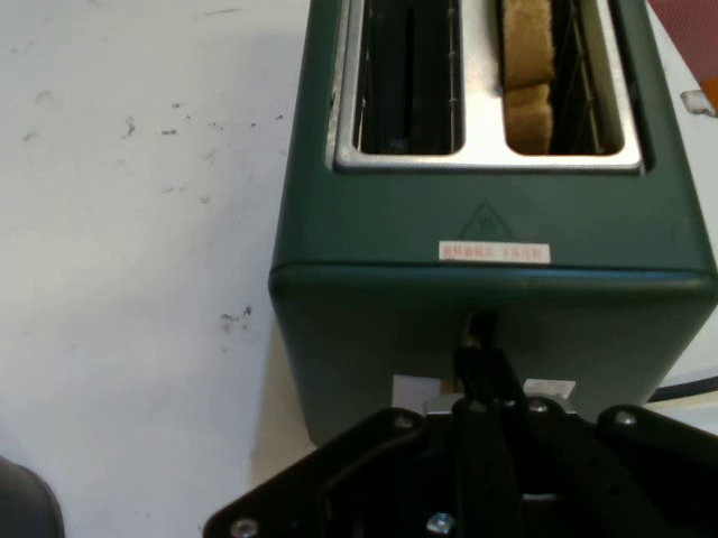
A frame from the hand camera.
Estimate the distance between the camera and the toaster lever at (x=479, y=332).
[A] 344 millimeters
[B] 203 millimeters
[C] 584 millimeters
B
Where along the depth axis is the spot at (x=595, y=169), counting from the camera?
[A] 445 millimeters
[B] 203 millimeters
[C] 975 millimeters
B
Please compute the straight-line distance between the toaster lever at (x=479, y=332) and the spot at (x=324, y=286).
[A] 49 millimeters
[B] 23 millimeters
A
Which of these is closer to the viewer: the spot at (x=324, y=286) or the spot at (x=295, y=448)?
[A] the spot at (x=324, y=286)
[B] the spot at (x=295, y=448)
A
